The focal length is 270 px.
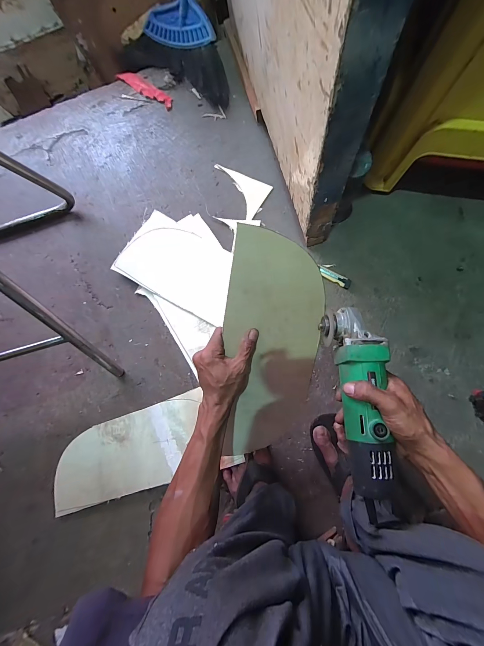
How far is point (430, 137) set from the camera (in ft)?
1.508

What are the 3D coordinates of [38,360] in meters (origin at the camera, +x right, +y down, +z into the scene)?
(-0.486, 0.089, 0.642)

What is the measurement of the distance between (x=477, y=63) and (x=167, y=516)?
734 mm

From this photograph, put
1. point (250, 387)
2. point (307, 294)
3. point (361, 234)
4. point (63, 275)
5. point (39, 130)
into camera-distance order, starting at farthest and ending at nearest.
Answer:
point (39, 130) > point (63, 275) > point (361, 234) > point (250, 387) > point (307, 294)

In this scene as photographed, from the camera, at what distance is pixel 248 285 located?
384mm

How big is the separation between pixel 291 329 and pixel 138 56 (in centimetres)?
88.3

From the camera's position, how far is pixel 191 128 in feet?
2.254

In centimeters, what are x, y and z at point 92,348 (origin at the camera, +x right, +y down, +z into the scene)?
(-30.0, 5.1, 54.0)

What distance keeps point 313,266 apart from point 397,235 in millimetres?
330

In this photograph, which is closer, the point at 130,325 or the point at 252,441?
the point at 252,441

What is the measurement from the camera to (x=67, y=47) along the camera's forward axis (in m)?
0.819

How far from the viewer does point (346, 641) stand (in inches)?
11.69

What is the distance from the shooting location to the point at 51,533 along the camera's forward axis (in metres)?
0.584

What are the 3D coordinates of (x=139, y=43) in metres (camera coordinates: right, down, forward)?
(-0.277, -0.758, 0.730)

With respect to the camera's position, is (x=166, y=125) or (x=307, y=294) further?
(x=166, y=125)

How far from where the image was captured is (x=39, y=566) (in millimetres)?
576

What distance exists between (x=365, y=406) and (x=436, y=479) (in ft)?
0.362

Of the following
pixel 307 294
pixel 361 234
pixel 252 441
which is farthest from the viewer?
pixel 361 234

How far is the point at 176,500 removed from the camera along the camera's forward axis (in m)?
0.361

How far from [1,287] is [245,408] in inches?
16.68

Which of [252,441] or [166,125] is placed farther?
[166,125]

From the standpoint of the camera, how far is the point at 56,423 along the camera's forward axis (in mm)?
625

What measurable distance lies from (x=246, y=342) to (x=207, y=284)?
25.5 centimetres
